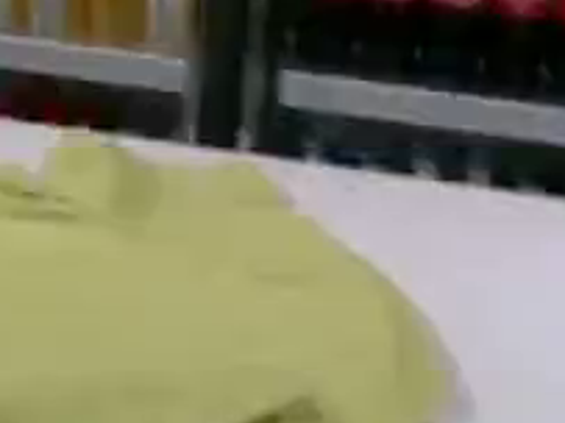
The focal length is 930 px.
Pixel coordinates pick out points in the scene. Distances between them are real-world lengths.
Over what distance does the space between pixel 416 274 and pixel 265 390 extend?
15.2cm

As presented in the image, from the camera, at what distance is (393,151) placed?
130.3 centimetres

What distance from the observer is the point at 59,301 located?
1.348 feet

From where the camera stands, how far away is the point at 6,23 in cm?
113.7

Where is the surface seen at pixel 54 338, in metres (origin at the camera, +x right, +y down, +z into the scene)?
(-0.096, 0.053, 0.382)

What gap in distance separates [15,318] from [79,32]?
802mm

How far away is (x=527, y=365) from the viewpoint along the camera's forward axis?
410 millimetres

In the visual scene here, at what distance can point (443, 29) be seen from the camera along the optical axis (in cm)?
109.0

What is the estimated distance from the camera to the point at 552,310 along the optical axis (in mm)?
464

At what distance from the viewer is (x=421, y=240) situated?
528 mm

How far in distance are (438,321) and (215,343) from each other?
11.3cm

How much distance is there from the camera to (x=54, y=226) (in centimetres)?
48.0

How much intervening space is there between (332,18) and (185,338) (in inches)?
30.12

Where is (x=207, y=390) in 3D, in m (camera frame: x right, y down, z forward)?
(-0.030, 0.070, 0.356)

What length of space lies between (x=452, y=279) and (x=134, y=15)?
0.742 m

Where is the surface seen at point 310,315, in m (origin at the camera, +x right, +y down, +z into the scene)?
(0.012, 0.049, 0.425)

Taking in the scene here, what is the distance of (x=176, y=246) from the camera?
478mm
